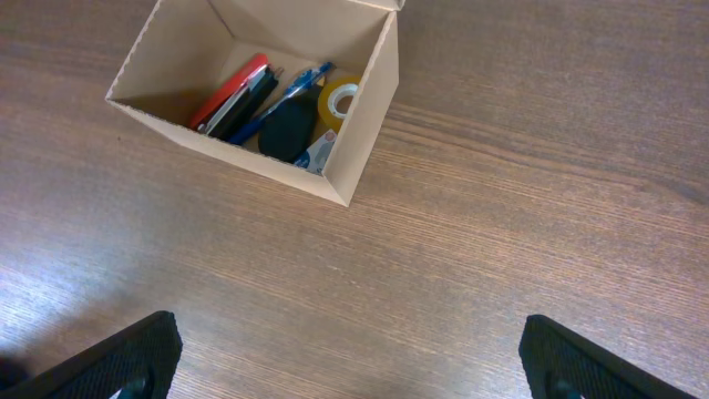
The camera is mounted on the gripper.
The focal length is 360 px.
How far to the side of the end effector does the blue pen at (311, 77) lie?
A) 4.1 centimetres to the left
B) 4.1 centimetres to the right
A

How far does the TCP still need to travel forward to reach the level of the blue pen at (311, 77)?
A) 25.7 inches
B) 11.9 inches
B

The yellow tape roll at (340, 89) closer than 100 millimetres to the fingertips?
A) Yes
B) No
B

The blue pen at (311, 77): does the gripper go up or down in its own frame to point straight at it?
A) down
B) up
B

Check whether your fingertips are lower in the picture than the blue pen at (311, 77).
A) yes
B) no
A

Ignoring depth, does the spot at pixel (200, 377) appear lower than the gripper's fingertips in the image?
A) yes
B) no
A

